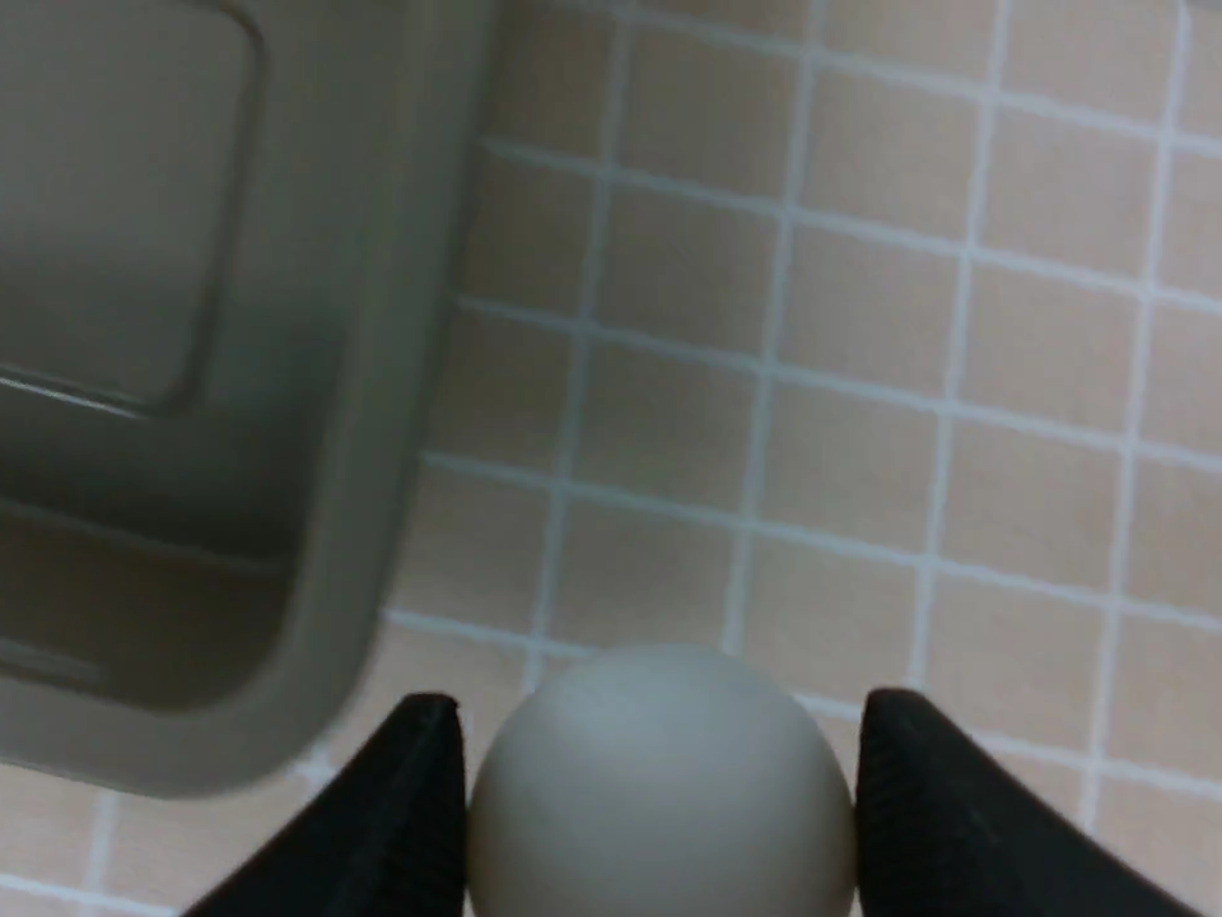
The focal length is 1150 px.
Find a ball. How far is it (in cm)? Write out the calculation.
Position in the image: (661, 797)
Endpoints: (477, 781), (845, 781)
Apparent size = 845 - 477 = 368 px
Actual size ≈ 3.5 cm
Depth = focal length × actual size / apparent size = 1150 × 3.5 / 368 = 10.9 cm
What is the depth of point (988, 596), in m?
0.295
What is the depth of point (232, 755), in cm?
19.4
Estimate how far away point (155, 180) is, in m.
0.283
